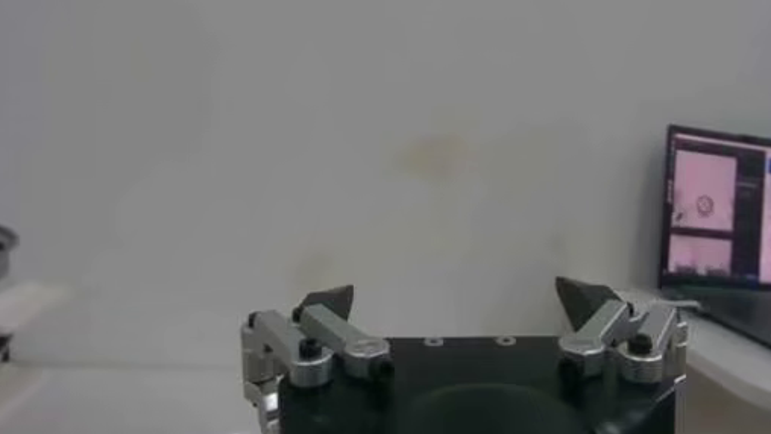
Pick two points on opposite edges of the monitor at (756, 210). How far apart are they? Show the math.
Real size ≈ 23.0 cm
Edges: (752, 285), (761, 138)
Apparent size = √((761 - 752)² + (285 - 138)²) = 147 px
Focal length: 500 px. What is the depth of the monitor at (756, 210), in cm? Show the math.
Distance from the camera = focal length × real size / apparent size = 500 × 23.0 / 147 = 78.2 cm
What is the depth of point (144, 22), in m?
0.66
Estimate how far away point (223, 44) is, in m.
0.67
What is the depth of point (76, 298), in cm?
64.7
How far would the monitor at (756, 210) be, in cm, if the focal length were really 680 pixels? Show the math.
Distance from the camera = focal length × real size / apparent size = 680 × 23.0 / 147 = 106.4 cm
